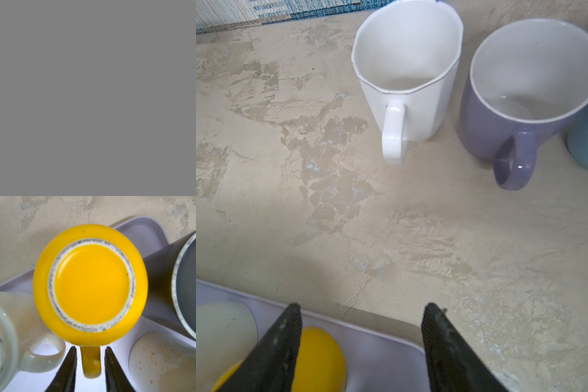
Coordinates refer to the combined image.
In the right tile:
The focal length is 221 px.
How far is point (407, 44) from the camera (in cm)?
20.8
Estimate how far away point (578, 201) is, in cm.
21.0
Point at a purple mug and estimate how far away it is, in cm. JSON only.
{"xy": [527, 101], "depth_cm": 24.1}
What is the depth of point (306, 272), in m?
0.257
